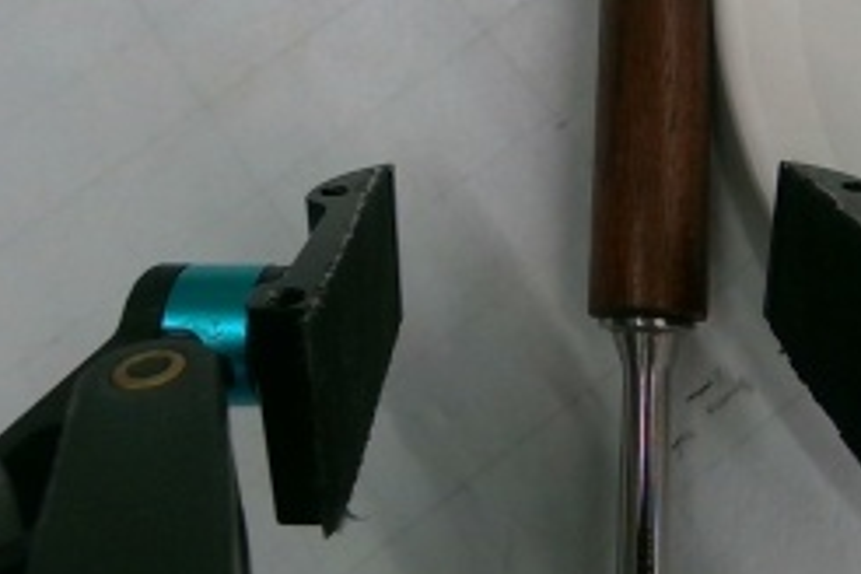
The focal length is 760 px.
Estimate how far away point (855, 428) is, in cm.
7.8
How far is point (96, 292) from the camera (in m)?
0.128
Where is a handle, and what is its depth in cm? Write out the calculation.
Pixel: (649, 218)
Opposite edges: (602, 45), (707, 47)
Apparent size = sqrt((707 - 602)**2 + (47 - 45)**2) = 105 px
Real size ~ 1.6 cm
Depth = focal length * real size / apparent size = 760 * 1.6 / 105 = 11.6 cm
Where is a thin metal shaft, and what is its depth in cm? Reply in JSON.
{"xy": [645, 337], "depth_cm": 10.5}
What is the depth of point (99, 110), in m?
0.137
